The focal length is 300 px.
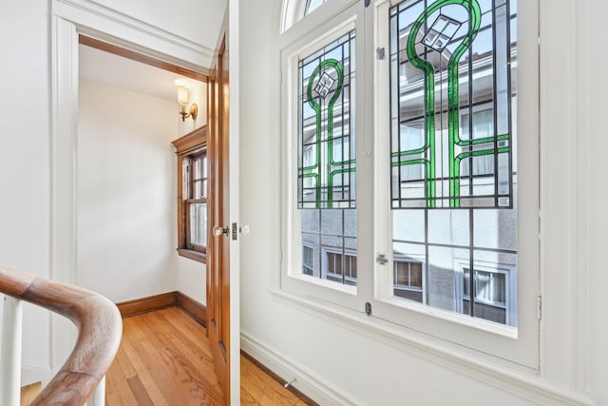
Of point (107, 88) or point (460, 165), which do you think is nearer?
point (460, 165)

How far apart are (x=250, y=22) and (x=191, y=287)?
7.96 feet

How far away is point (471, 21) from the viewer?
112 centimetres

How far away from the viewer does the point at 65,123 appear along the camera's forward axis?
1563 mm

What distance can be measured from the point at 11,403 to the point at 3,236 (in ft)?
4.51

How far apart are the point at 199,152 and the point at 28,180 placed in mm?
1684

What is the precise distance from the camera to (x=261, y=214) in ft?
6.70

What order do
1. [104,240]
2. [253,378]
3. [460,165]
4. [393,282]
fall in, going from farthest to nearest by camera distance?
[104,240] → [253,378] → [393,282] → [460,165]

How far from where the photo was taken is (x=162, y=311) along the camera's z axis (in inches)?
121

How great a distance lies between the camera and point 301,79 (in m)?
1.85

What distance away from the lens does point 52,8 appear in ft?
5.03

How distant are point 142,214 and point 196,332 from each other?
4.39 ft

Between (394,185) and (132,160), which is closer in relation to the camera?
(394,185)

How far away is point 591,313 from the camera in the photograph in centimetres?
84

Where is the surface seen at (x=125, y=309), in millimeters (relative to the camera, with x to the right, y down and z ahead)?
(-1742, 1041, 2918)

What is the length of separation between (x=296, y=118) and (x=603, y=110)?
138 cm

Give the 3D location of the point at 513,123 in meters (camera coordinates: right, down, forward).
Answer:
(0.72, -0.27, 1.02)

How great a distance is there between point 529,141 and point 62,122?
2085 mm

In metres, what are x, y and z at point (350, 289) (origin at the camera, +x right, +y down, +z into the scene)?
(0.24, 0.45, 1.54)

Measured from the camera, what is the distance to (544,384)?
914mm

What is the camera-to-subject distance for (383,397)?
1.34 metres

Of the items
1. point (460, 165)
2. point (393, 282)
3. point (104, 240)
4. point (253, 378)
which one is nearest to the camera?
point (460, 165)
